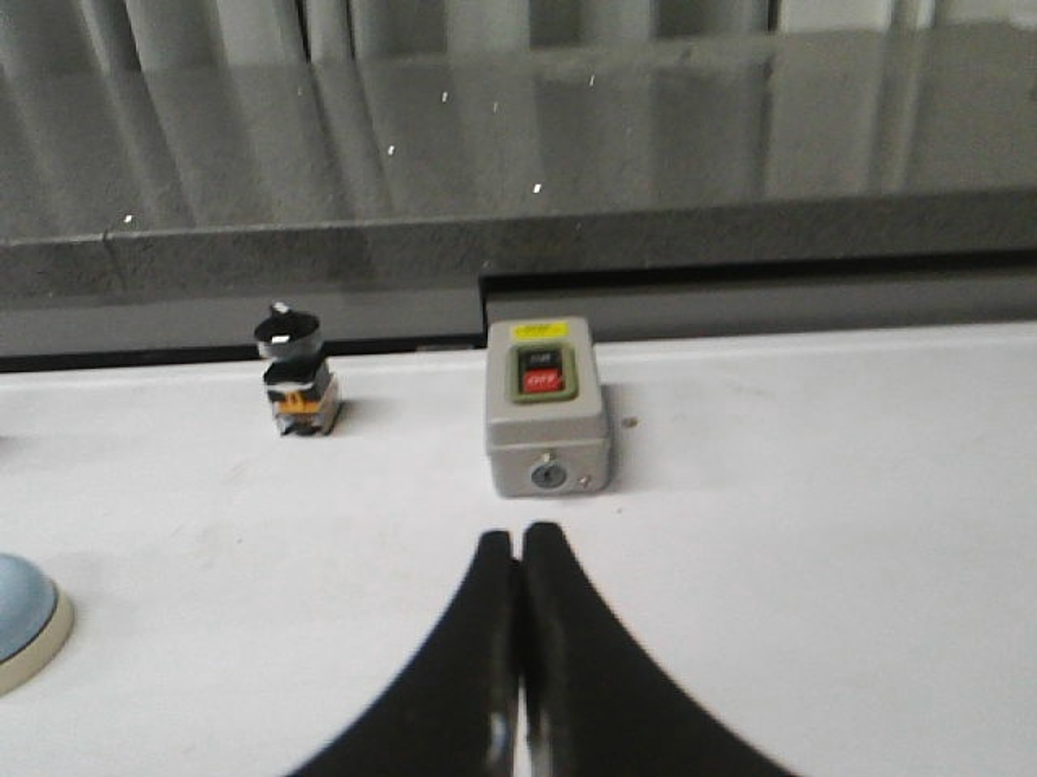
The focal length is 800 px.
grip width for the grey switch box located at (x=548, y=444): 5.7 cm.
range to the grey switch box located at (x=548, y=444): 38.6 cm.
